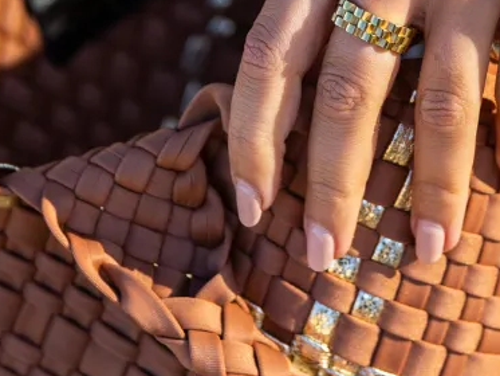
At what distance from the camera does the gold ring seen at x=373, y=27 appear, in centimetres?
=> Approximately 46.4 centimeters.
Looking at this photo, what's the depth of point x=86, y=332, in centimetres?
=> It's 48.4 centimeters away.
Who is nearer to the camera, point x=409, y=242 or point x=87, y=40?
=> Point x=409, y=242.
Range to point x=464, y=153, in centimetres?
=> It's roughly 46.1 centimeters from the lens.
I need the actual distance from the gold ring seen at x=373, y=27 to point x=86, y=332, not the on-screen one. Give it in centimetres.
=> 10.4 centimeters or so.
